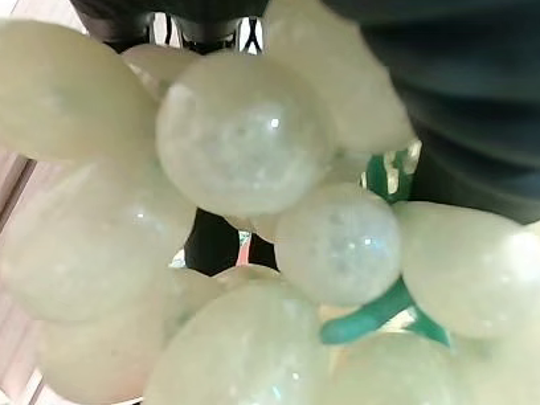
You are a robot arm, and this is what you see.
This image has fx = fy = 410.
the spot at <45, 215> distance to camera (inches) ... 2.4
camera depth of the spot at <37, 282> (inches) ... 2.4
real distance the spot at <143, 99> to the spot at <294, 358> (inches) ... 1.9
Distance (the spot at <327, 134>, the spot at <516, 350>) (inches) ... 1.9
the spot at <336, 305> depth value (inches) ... 2.6
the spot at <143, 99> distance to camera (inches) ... 2.8
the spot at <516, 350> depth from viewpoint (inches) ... 2.8
